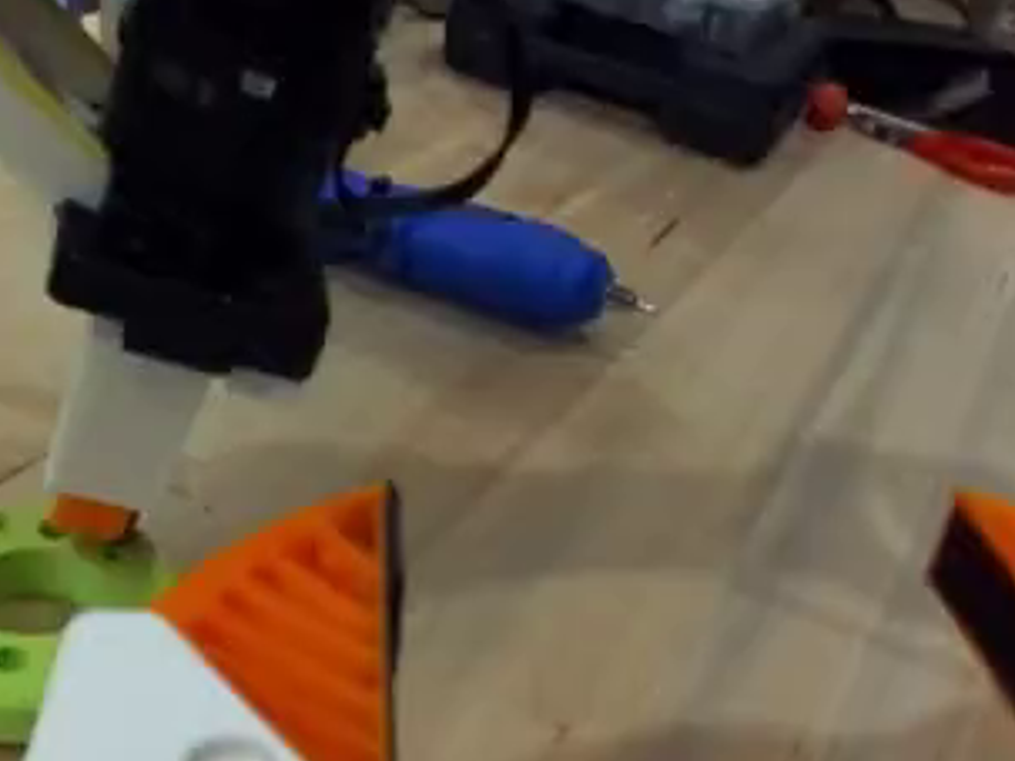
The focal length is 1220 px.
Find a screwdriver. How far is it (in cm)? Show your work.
Pixel: (507, 266)
Edges: (473, 311), (506, 212)
Size in pixels = √((506 − 473)² + (311 − 212)²) = 104 px
Actual size ≈ 4.7 cm
Distance = focal length × actual size ÷ size in pixels = 1220 × 4.7 ÷ 104 = 55.1 cm
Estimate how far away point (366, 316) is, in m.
0.562
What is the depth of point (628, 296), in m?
0.615
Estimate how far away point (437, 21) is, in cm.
93.3
